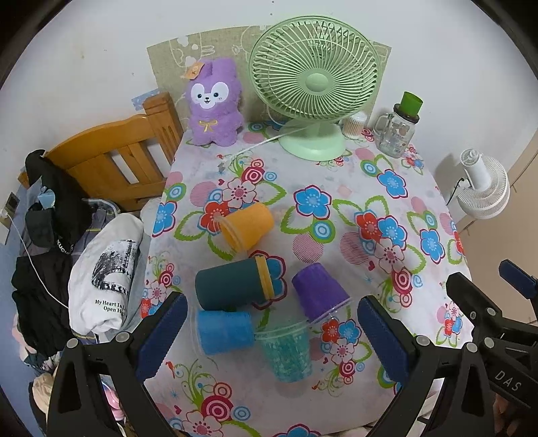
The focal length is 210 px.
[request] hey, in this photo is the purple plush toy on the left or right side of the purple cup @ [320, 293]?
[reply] left
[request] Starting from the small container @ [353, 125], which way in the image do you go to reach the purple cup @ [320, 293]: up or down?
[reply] down
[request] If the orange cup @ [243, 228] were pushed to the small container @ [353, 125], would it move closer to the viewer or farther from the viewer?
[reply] farther
